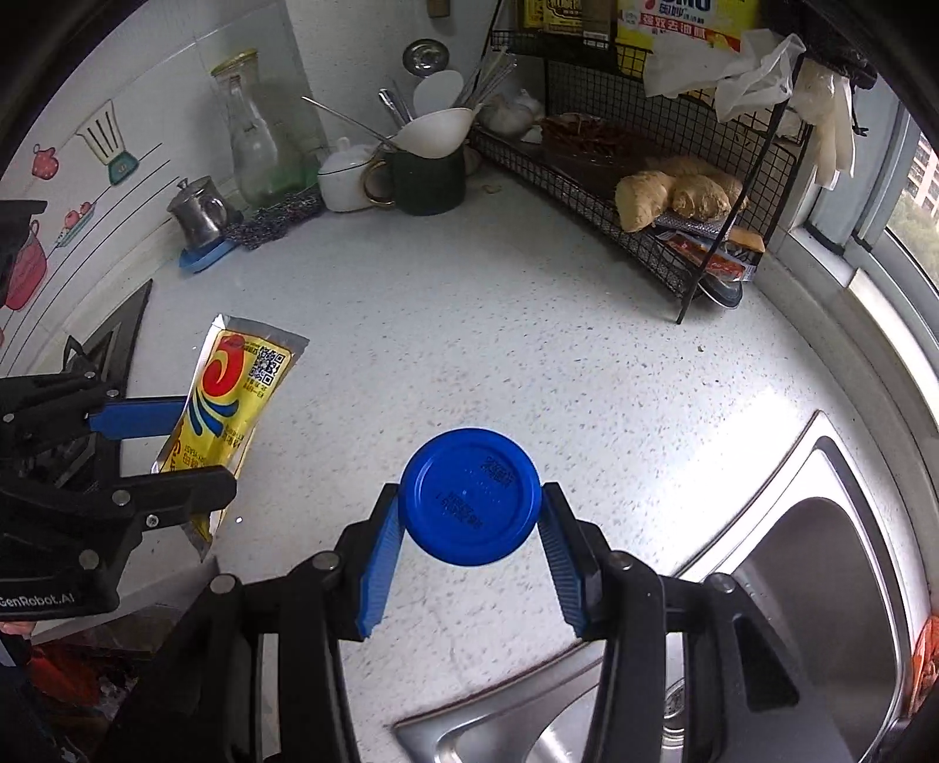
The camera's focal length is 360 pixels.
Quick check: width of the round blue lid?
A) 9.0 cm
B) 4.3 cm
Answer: B
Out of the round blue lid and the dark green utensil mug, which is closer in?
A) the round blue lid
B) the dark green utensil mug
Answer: A
